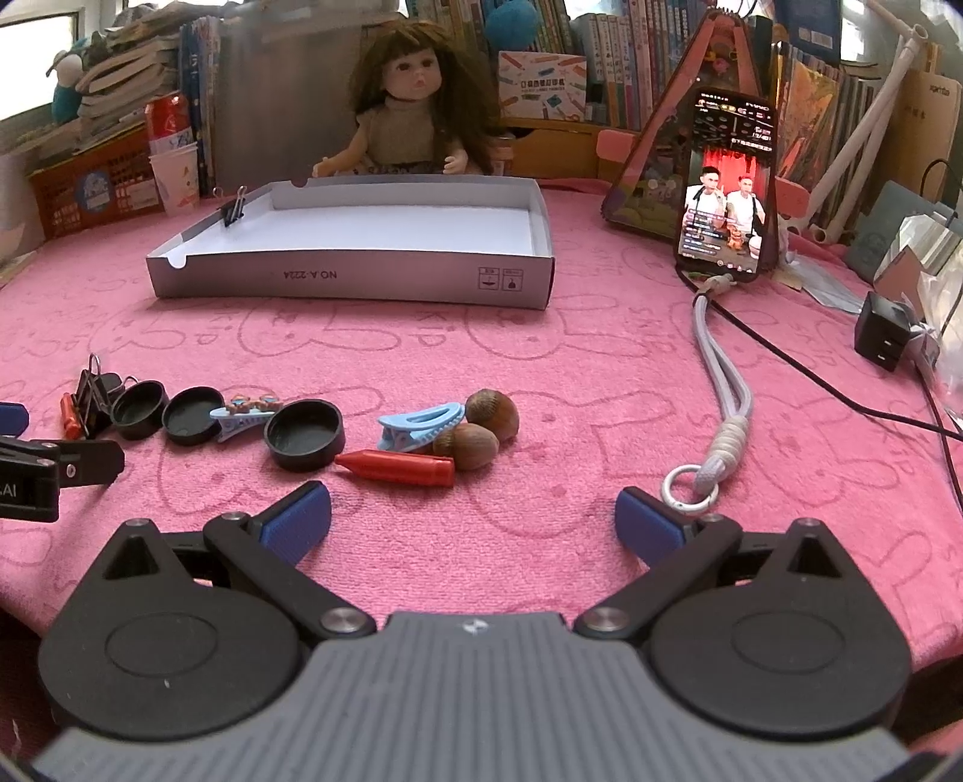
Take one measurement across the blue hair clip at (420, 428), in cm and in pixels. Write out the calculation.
Actual span ~ 3.2 cm
Endpoints: (381, 437), (460, 421)
Apparent span = sqrt((460 - 381)**2 + (437 - 421)**2) = 81 px
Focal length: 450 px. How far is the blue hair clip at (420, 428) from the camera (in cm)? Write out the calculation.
Depth = focal length * actual span / apparent span = 450 * 3.2 / 81 = 17.8 cm
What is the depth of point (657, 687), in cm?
4.2
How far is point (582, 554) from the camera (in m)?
0.142
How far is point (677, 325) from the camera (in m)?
0.267
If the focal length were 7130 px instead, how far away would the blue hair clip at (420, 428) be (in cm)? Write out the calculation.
Depth = focal length * actual span / apparent span = 7130 * 3.2 / 81 = 281.7 cm
